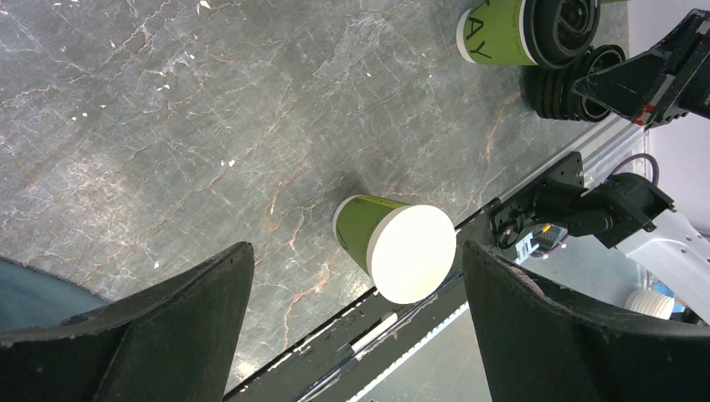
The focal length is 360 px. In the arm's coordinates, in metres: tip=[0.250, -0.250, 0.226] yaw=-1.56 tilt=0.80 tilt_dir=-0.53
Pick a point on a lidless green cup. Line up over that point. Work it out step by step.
Lidless green cup: pixel (395, 234)
Spot straight below the gripper: (248, 176)
Gap right in the image ≈ 0.093 m
Gap up in the image ≈ -0.040 m
Image right, in the arm's axes = (cos(yaw), sin(yaw)) = (cos(-1.56), sin(-1.56)) = (0.011, -1.000)
Image up, in the arm's axes = (-sin(yaw), cos(yaw)) = (1.000, 0.011)
Move = gap right × image right + gap up × image up = 0.093 × (0.011, -1.000) + (-0.040) × (1.000, 0.011) = (-0.039, -0.093) m
Target = tip + move = (0.250, -0.250) + (-0.039, -0.093) = (0.211, -0.343) m
Distance to move = √((-0.039)² + (-0.093)²) = 0.101 m
Lined up before the move (within 0.02 m)? 0.101 ≥ 0.02, so no
